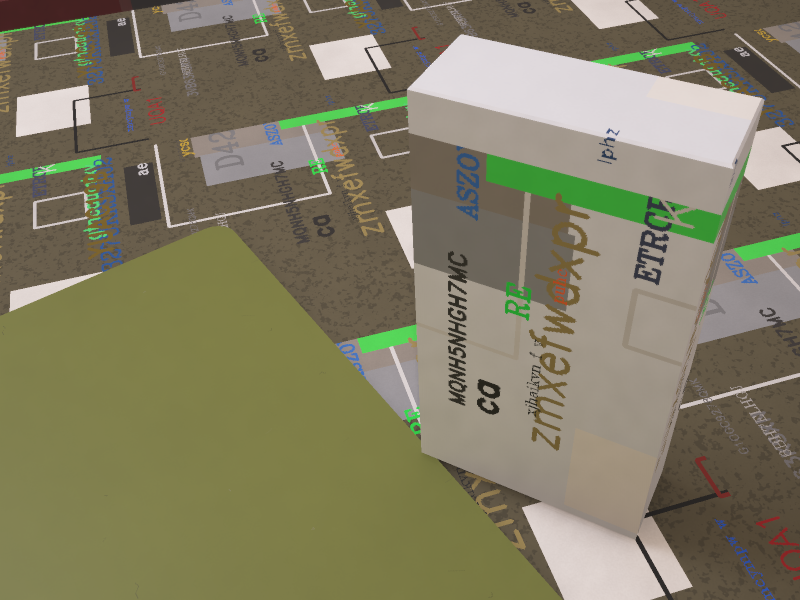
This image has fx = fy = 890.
**Question:** Tell me which of pixel (448, 517) and pixel (451, 300) is more distant from the lens.
**Answer:** pixel (448, 517)

**Question:** closer one? the box at (565, 265) / pixel (718, 283)
**Answer:** box at (565, 265)

**Question:** Now find how far pixel (639, 281) is from the box at (565, 265). Measure in cm. Round it. Just the number.
**Answer:** 2

**Question:** Pixel (408, 304) is how far from the camera in cm? Round it. Just the number.
**Answer:** 45

**Question:** Is it the case that pixel (674, 387) lies farther from the camera than pixel (150, 256)?
**Answer:** no

**Question:** What's the depth to pixel (639, 281) in cm? Round it. Just the number.
**Answer:** 26

